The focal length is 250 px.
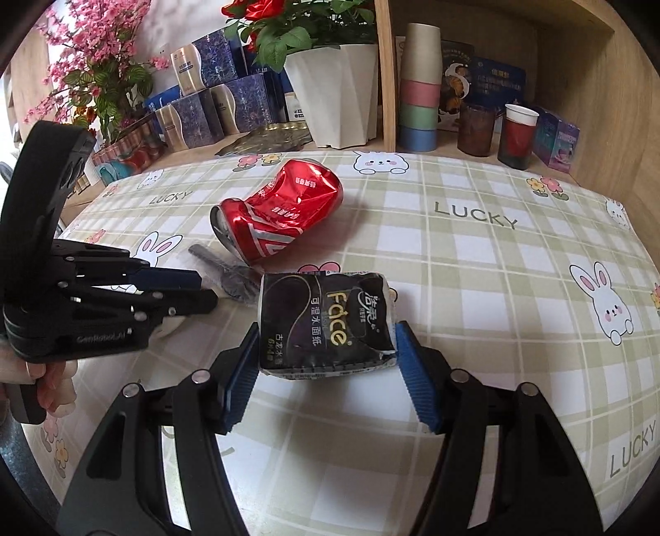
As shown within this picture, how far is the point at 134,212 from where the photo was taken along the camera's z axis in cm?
31.9

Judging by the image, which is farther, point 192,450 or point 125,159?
point 125,159

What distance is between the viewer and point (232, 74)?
482 millimetres

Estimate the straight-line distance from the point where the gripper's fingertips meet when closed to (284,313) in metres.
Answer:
0.029

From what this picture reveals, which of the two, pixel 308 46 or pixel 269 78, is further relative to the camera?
pixel 269 78

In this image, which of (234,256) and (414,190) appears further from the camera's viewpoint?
(414,190)

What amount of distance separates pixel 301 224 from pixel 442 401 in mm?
140

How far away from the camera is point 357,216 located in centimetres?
23.0

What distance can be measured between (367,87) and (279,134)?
10.83 inches

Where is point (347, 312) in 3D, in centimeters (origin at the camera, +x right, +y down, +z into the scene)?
(0.8, 2.2, 11.6)

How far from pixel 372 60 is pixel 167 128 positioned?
0.649 metres

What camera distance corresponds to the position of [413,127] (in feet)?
1.184

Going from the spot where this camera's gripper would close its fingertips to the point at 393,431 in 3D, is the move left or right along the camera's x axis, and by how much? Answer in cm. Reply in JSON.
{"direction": "right", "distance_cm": 3.1}

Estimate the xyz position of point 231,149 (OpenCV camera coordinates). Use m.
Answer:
(-0.223, -0.258, 0.499)

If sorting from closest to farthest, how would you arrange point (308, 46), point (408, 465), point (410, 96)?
1. point (408, 465)
2. point (308, 46)
3. point (410, 96)

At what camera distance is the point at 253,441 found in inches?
4.22

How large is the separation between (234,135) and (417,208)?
0.607 metres

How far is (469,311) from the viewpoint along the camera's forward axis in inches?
5.88

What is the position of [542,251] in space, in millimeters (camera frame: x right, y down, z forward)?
(198, -12, 176)

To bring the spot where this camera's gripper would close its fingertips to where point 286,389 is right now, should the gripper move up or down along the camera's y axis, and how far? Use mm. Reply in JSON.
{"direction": "down", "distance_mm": 34}

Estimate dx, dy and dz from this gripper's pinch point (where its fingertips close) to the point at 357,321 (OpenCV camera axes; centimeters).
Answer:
(1.1, -1.0, -1.5)

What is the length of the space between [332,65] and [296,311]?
36.4cm

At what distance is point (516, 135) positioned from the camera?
306 millimetres

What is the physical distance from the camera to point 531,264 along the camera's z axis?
16.8 cm

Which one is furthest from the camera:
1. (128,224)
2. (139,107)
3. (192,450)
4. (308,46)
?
(139,107)

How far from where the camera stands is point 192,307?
5.88 inches

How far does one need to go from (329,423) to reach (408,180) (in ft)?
0.835
